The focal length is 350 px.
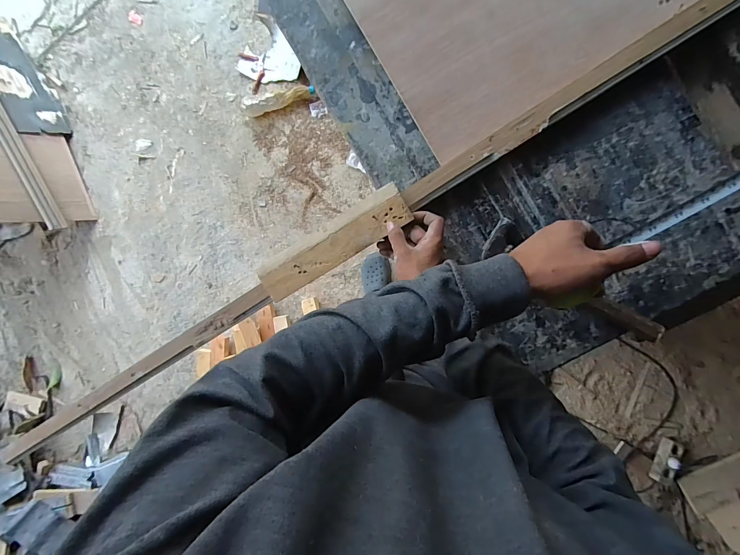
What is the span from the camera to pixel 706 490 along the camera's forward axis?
133.5 centimetres

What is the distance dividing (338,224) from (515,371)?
0.315m

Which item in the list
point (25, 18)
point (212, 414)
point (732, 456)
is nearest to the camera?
point (212, 414)

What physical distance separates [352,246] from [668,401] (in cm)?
149.5

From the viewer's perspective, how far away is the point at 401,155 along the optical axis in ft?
1.835

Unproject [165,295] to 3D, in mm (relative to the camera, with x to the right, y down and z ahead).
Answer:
(-972, 86, 1677)

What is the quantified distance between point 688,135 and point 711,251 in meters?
0.173

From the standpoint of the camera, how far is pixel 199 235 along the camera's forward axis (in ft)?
5.416

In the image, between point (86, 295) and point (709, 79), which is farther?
point (86, 295)

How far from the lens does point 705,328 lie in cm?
130.8

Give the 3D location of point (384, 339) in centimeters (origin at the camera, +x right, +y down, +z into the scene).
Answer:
(1.3, 5.3, 30.1)

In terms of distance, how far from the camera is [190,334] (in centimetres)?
60.2

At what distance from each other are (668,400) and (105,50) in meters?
2.935

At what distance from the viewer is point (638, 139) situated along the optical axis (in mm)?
520

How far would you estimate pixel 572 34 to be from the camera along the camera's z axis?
1.709 feet

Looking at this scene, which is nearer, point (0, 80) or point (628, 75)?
point (628, 75)

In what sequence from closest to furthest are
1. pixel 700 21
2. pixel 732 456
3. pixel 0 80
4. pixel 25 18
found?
pixel 700 21 → pixel 732 456 → pixel 0 80 → pixel 25 18

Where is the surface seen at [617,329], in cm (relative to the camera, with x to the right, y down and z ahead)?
(37.4, 7.8, 53.1)

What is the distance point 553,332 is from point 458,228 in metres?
0.221

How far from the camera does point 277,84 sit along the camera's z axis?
62.68 inches

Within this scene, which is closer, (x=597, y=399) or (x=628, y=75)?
(x=628, y=75)

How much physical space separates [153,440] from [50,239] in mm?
2082

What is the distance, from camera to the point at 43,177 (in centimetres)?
157.0
